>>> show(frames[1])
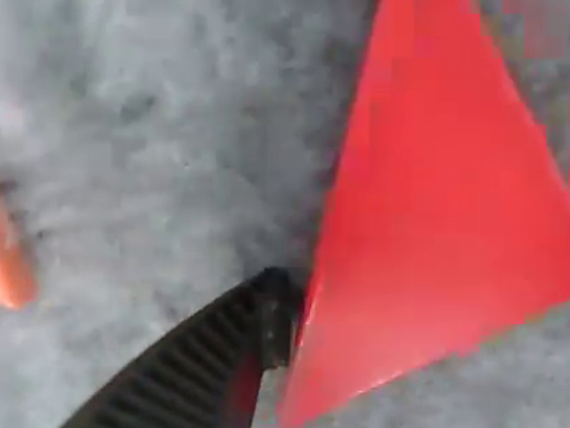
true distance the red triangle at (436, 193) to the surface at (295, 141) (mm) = 25
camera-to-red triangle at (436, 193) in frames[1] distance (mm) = 101
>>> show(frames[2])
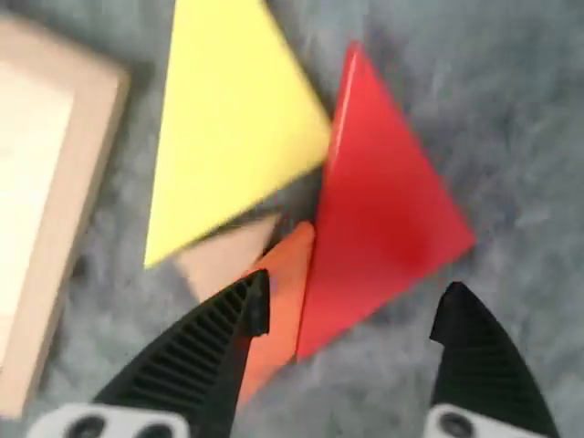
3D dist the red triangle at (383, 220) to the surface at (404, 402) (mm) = 76
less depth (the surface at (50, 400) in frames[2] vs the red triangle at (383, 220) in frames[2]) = red triangle at (383, 220) in frames[2]
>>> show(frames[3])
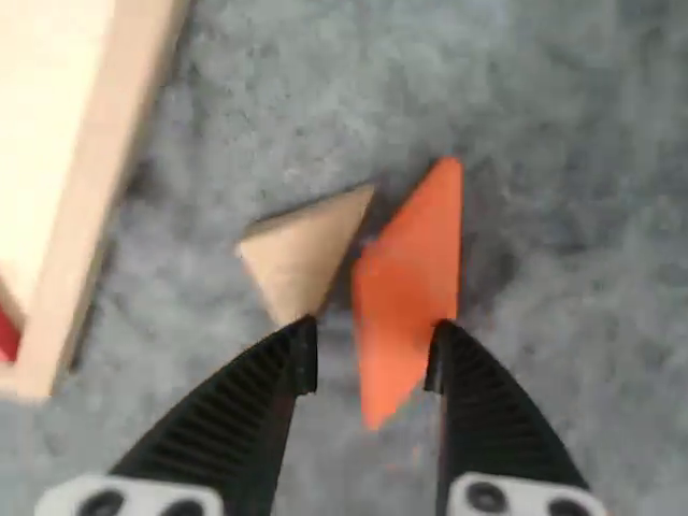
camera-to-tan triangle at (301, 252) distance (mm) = 115
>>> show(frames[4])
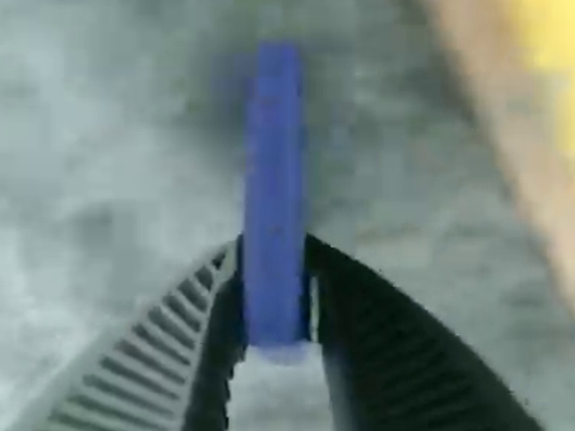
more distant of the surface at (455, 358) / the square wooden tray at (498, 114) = square wooden tray at (498, 114)
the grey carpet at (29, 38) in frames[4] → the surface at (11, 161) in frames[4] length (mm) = 25
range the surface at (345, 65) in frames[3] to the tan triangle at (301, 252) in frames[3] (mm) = 43
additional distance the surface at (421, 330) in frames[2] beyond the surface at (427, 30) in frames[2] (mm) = 30
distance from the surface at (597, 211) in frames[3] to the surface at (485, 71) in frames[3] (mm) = 43
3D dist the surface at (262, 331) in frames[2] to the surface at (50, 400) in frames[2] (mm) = 93
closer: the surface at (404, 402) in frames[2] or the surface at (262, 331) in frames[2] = surface at (262, 331) in frames[2]
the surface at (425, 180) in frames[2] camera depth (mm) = 117
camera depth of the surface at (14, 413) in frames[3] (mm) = 147
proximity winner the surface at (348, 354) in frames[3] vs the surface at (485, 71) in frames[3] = surface at (485, 71) in frames[3]
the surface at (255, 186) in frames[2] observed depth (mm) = 116
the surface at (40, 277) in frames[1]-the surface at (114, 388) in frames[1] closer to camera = surface at (114, 388) in frames[1]
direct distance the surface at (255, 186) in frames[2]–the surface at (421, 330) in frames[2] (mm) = 77
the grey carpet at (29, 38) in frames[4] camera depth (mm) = 119
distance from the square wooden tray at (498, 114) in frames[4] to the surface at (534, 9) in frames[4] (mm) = 18
